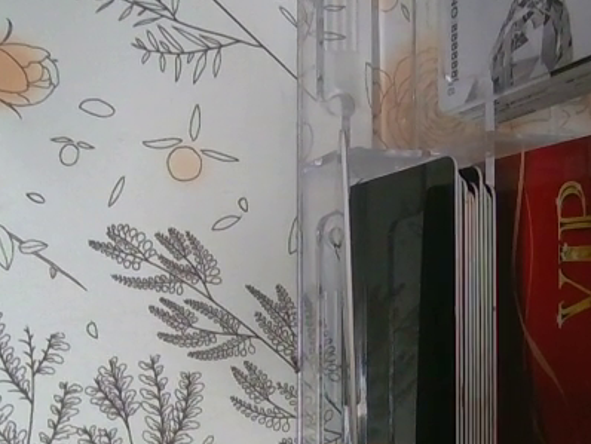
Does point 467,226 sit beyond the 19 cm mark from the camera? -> No.
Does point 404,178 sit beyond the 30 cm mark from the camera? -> No.
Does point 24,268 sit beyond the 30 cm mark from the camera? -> No.
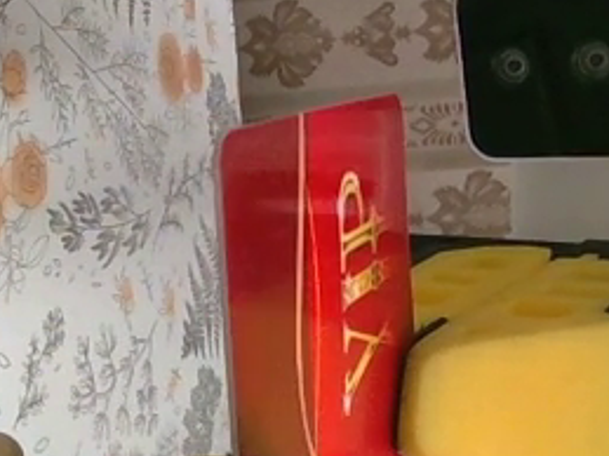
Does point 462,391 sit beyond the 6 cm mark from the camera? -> Yes.
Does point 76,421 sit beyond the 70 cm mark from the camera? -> No.
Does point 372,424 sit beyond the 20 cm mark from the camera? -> No.
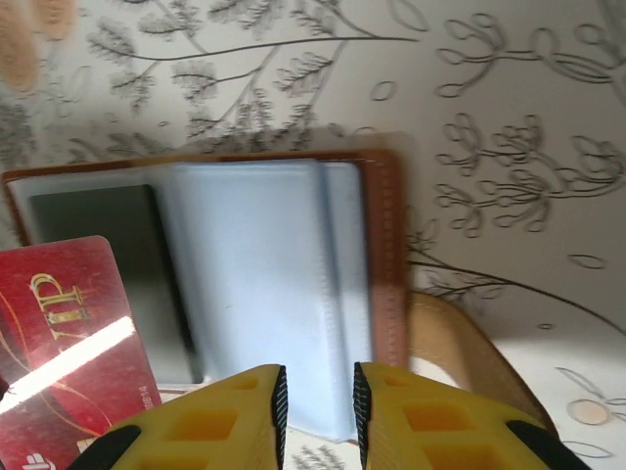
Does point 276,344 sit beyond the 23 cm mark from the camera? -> No.
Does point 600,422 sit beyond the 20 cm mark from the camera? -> No.
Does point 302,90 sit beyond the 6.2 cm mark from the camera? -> Yes.
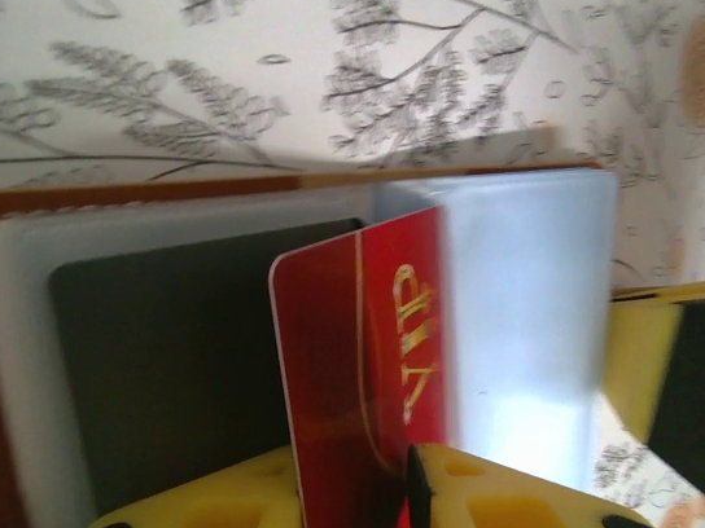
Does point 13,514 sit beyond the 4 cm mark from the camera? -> Yes.
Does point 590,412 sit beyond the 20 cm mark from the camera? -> No.
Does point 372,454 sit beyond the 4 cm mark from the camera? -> Yes.
